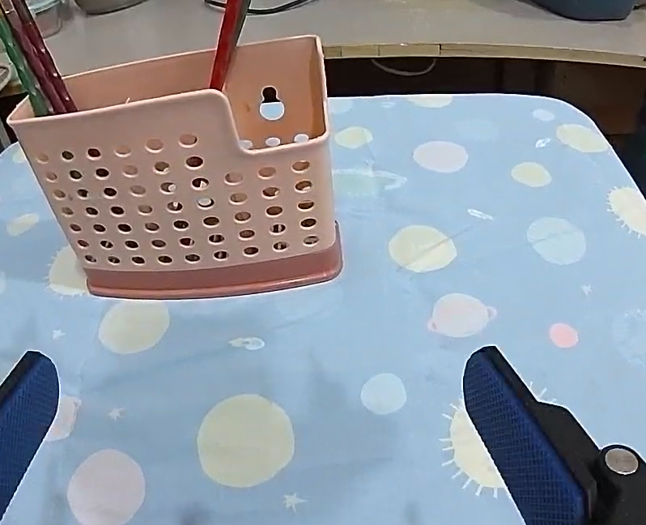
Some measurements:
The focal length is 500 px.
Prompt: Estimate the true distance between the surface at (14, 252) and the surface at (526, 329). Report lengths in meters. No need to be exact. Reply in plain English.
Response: Looks like 0.41 m.

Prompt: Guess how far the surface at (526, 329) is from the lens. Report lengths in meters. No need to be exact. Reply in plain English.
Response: 0.29 m, roughly.

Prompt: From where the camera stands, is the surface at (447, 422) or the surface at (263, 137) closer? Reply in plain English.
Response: Should be the surface at (447, 422).

